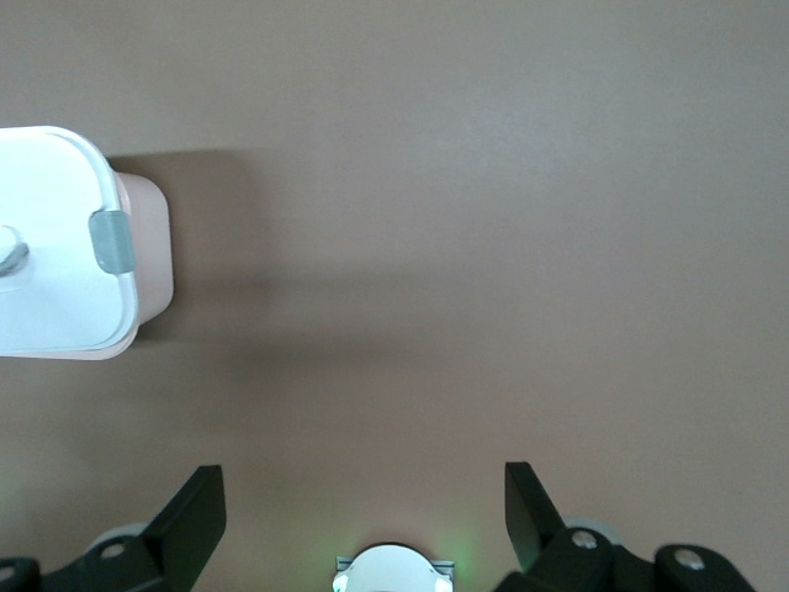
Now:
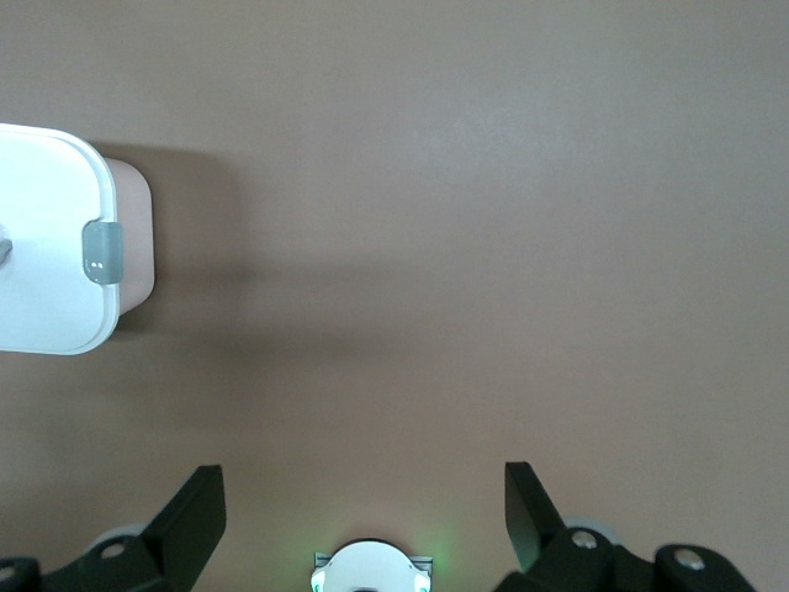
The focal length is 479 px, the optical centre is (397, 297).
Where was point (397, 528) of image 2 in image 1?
[418, 532]
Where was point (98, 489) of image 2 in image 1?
[126, 493]
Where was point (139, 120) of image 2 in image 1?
[156, 135]
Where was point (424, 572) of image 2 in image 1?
[446, 577]
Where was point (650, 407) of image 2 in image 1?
[673, 406]
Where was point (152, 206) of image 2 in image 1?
[170, 218]
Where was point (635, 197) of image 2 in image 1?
[649, 192]
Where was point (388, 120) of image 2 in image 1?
[396, 124]
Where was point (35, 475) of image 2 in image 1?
[67, 480]
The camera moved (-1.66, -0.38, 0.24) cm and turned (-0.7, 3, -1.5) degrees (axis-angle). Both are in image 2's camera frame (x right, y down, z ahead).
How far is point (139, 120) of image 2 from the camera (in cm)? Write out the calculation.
In image 1: (156, 135)
Lens distortion: small
Corrected for the turn = (156, 135) rotated by (0.7, -3, 1.5) degrees = (127, 117)
Parallax in x = 127 - 139 = -12 px
Pixels from centre = 127 - 397 = -270 px
Depth = (focal length · move right - pixels from centre · move ahead) / parallax = (479 · (-1.66) - (-270) · 0.24) / (-12) = (-795.14 - (-64.8)) / (-12) = -730.34 / (-12) = 60.9 cm
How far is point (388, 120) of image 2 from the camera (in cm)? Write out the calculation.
In image 1: (396, 124)
Lens distortion: small
Corrected for the turn = (396, 124) rotated by (0.7, -3, 1.5) degrees = (375, 117)
Parallax in x = 375 - 388 = -13 px
Pixels from centre = 375 - 397 = -22 px
Depth = (focal length · move right - pixels from centre · move ahead) / parallax = (479 · (-1.66) - (-22) · 0.24) / (-13) = (-795.14 - (-5.28)) / (-13) = -789.86 / (-13) = 60.8 cm
